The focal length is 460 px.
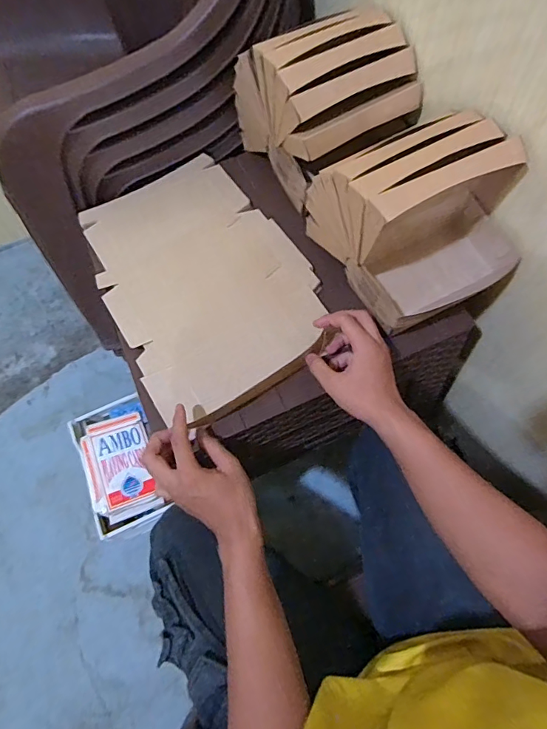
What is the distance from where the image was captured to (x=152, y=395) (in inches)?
22.89

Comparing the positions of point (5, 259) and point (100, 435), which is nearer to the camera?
point (100, 435)

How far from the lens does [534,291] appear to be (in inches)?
22.59

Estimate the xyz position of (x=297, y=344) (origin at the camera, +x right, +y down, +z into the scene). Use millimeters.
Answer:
(31, -26, 594)

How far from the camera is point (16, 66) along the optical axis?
0.959 meters

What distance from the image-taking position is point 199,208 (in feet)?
2.351

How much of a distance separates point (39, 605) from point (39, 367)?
0.616m

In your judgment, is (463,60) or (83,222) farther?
(83,222)

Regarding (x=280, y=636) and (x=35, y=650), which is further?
(x=35, y=650)

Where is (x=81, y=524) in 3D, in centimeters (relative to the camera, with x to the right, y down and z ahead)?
(-46.3, 38.6, 110.0)

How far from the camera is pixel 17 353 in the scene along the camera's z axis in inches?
52.10

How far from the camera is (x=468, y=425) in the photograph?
2.737ft

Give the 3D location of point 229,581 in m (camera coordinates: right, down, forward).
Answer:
(-0.045, 0.223, 0.468)

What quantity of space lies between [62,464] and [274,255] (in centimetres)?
83.7

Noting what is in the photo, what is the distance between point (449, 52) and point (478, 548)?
0.558m

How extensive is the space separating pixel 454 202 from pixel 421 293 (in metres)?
0.122

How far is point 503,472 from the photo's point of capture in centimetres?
80.4

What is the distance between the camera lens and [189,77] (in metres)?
0.676

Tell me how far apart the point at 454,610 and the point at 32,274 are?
55.96 inches

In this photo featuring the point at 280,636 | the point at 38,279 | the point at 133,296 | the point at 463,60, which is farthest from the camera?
the point at 38,279

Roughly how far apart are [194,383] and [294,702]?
35.4 cm

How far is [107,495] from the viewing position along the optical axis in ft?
3.330

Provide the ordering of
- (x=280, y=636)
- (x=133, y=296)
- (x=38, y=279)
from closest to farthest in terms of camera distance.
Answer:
1. (x=280, y=636)
2. (x=133, y=296)
3. (x=38, y=279)
